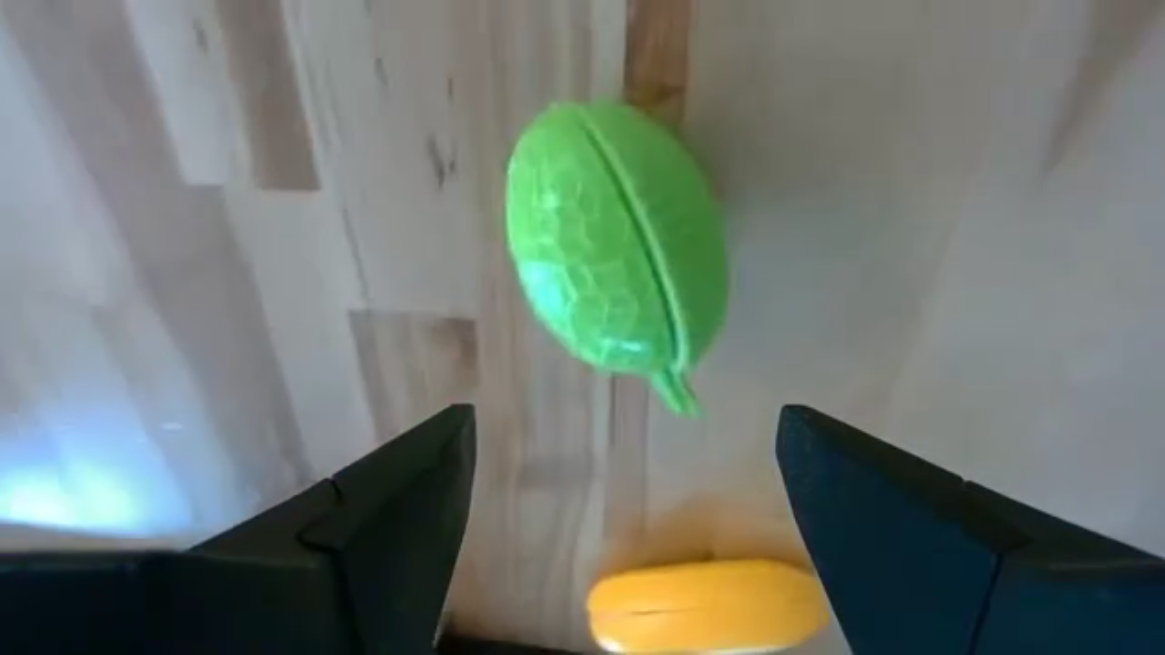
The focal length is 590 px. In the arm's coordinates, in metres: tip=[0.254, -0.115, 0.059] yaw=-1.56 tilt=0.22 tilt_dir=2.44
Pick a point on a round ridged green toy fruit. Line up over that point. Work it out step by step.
Round ridged green toy fruit: at (616, 259)
Where the gripper would land: (649, 360)
Error right in the picture: about -0.008 m
Error up in the picture: about 0.023 m
Picture right, in the arm's axes = (cos(yaw), sin(yaw)) = (cos(-1.56), sin(-1.56)) = (0.011, -1.000)
Picture up, in the arm's axes = (-sin(yaw), cos(yaw)) = (1.000, 0.011)
Move = error right * picture right + error up * picture up = -0.008 * (0.011, -1.000) + 0.023 * (1.000, 0.011) = (0.023, 0.008) m
Target = tip + move = (0.254, -0.115) + (0.023, 0.008) = (0.277, -0.107) m
Length of the move = sqrt(0.023^2 + 0.008^2) = 0.024 m
Lined up before moving (within 0.02 m)? 0.024 >= 0.02, so no
